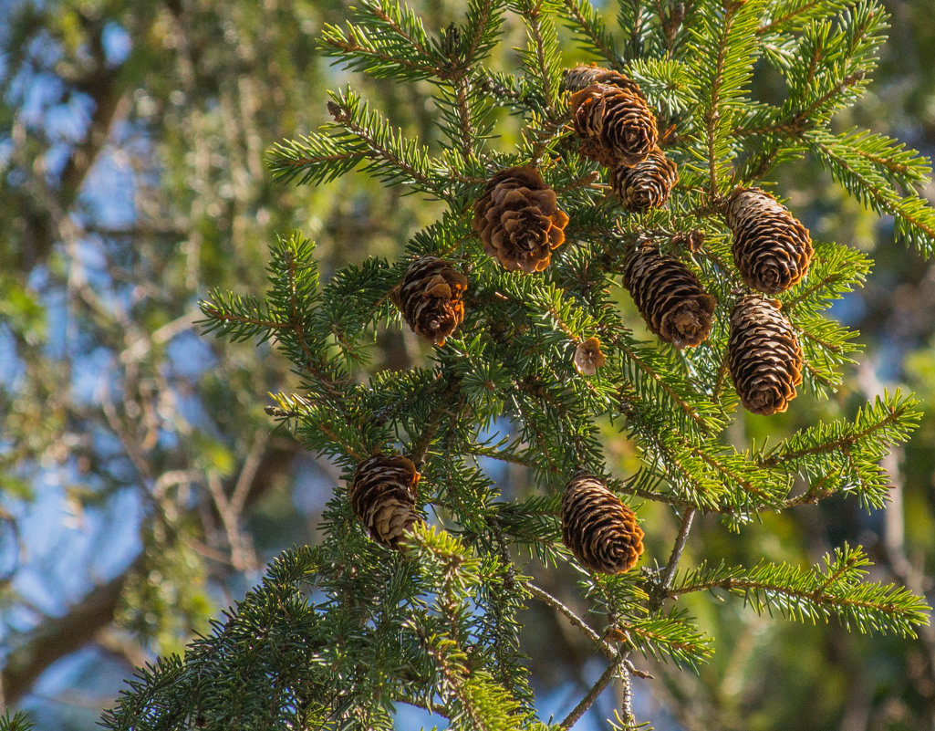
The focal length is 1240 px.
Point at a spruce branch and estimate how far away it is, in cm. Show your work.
Position in the image: (819, 592)
Opposite edges: (684, 578), (929, 610)
Apparent size = sqrt((929 - 684)^2 + (610 - 578)^2) = 247 px
Actual size: about 9.2 cm
Distance from the camera = focal length * actual size / apparent size = 1240 * 9.2 / 247 = 46.2 cm
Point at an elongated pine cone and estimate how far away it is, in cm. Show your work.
Position in the image: (763, 356)
Opposite edges: (753, 295), (773, 412)
Apparent size = sqrt((773 - 753)^2 + (412 - 295)^2) = 119 px
Actual size: about 4.3 cm
Distance from the camera = focal length * actual size / apparent size = 1240 * 4.3 / 119 = 44.8 cm
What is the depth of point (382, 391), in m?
0.491
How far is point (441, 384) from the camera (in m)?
0.483
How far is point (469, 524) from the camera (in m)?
0.466
